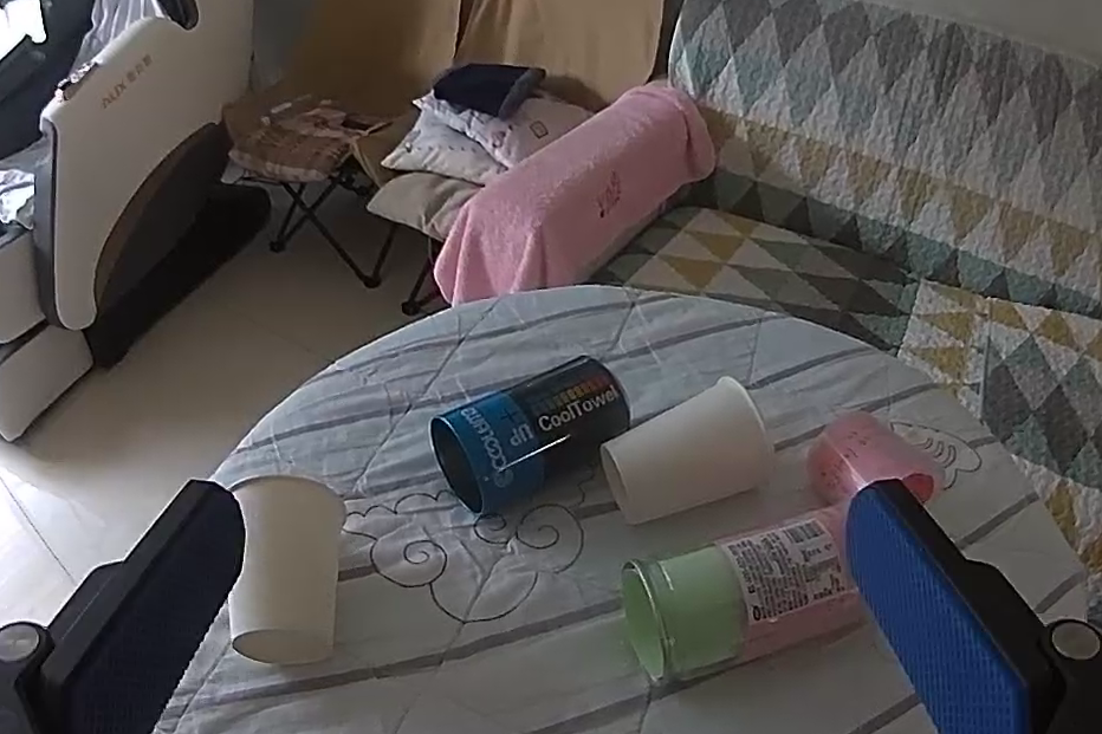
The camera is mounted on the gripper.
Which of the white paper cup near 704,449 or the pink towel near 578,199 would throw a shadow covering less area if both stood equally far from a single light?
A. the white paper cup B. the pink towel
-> A
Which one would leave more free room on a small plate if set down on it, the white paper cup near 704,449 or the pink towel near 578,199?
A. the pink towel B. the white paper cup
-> B
